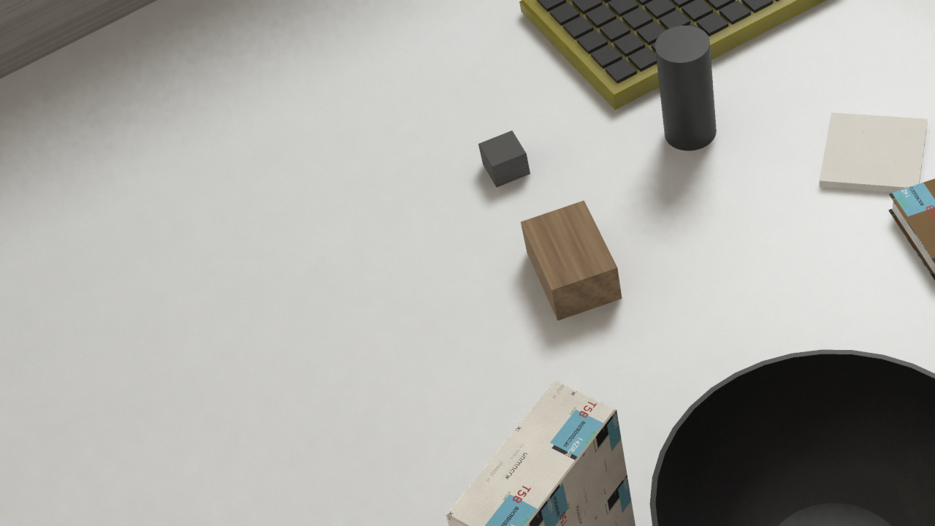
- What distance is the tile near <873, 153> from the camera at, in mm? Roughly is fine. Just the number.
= 1141
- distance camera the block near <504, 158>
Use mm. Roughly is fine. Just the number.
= 1171
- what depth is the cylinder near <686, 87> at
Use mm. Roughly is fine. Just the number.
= 1132
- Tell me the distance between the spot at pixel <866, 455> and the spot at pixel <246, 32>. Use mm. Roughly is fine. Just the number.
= 596
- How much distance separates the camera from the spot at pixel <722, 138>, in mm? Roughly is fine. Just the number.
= 1179
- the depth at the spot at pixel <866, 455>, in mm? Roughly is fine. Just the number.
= 979
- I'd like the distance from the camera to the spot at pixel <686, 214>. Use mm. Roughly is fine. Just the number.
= 1140
